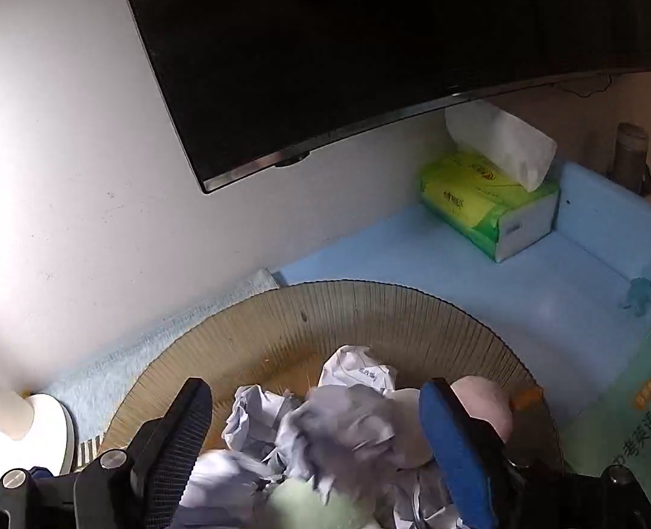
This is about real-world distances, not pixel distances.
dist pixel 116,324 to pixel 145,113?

21.4cm

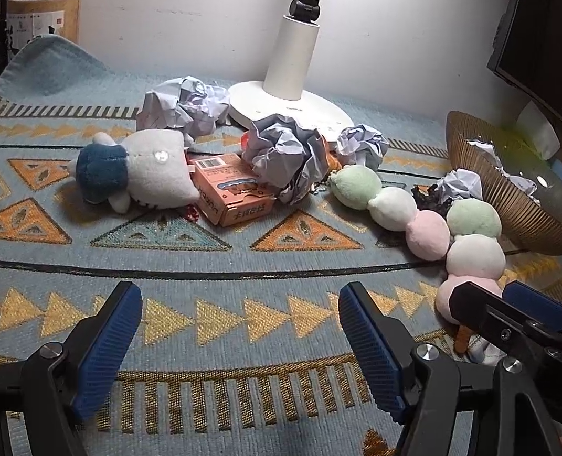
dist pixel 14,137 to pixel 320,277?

28.6cm

